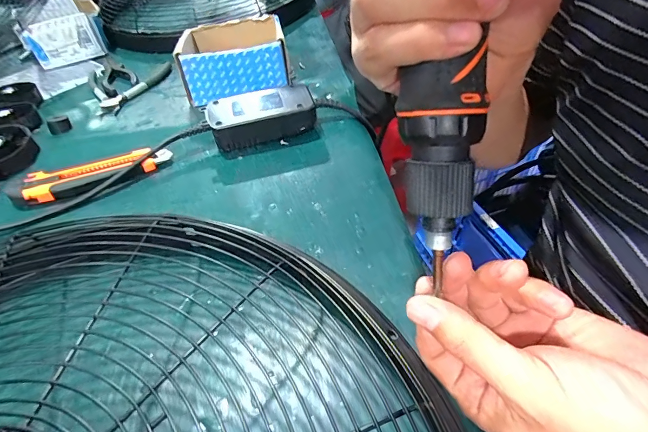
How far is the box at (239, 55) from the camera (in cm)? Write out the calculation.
Edge pixels: (178, 72), (285, 44)
Actual span across the view ≈ 15.1 cm
Apparent span = √((285 − 178)² + (72 − 44)²) = 111 px
Focal length ≈ 370 px
Depth = focal length × actual span / apparent span = 370 × 15.1 / 111 = 50.3 cm
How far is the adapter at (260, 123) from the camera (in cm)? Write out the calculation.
Edge pixels: (210, 128), (315, 106)
Actual span across the view ≈ 12.1 cm
Apparent span = √((315 − 210)² + (128 − 106)²) = 107 px
Depth = focal length × actual span / apparent span = 370 × 12.1 / 107 = 41.8 cm
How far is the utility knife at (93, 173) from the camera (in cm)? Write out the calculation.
Edge pixels: (14, 193), (171, 158)
Actual span across the view ≈ 16.9 cm
Apparent span = √((171 − 14)² + (193 − 158)²) = 161 px
Depth = focal length × actual span / apparent span = 370 × 16.9 / 161 = 38.8 cm
